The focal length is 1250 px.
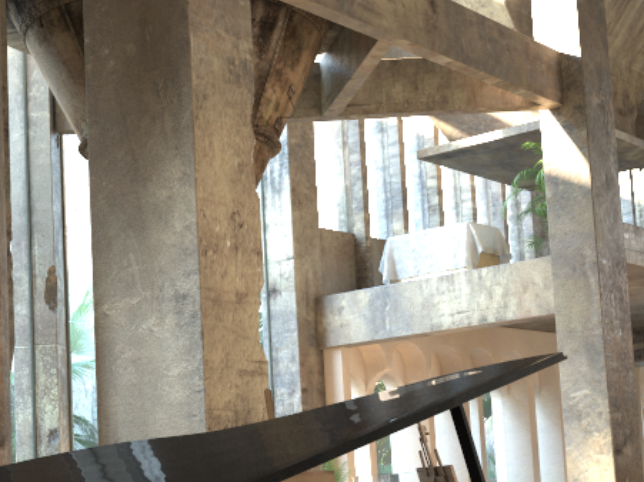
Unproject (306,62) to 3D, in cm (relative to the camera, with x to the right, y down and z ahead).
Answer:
(-14, -178, 1277)

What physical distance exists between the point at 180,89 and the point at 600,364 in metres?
7.06

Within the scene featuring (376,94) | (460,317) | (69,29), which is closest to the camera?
(69,29)

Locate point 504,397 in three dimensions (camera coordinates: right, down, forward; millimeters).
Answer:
(3095, 2647, 20967)

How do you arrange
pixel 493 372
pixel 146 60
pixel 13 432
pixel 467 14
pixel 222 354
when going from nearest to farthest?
pixel 493 372 → pixel 222 354 → pixel 146 60 → pixel 467 14 → pixel 13 432

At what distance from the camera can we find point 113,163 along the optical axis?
9.15m

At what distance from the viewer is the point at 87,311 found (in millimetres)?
52273

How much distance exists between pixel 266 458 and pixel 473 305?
14248mm

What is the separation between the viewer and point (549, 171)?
1473 cm

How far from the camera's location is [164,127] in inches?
348

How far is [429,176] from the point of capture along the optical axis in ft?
66.0

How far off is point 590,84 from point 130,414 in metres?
8.03

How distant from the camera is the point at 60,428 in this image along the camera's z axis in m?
14.1

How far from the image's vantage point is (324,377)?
17.3 meters

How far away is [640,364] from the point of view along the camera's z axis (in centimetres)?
2210

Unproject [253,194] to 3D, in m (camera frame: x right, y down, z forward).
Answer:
(-0.48, -0.32, 8.99)

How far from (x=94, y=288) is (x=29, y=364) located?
3185 centimetres

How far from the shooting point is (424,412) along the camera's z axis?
1652 mm

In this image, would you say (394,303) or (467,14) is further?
(394,303)

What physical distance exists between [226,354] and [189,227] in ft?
2.92

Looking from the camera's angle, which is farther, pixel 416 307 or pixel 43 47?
pixel 416 307

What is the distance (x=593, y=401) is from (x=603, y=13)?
4.76 m

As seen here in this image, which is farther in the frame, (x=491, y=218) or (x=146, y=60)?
(x=491, y=218)
